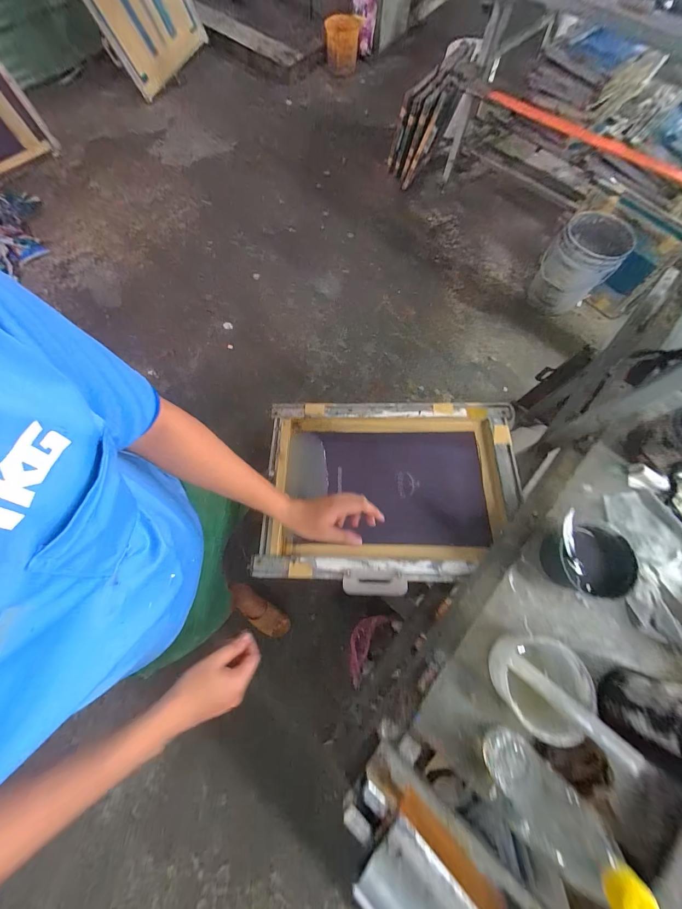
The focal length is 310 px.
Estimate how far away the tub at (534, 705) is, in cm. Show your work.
Edge pixels: (500, 637), (582, 742)
Physical span ≈ 18.6 cm
Span in the image = √((582 − 500)² + (742 − 637)²) = 133 px
Depth = focal length × physical span / span in the image = 310 × 18.6 / 133 = 43.4 cm
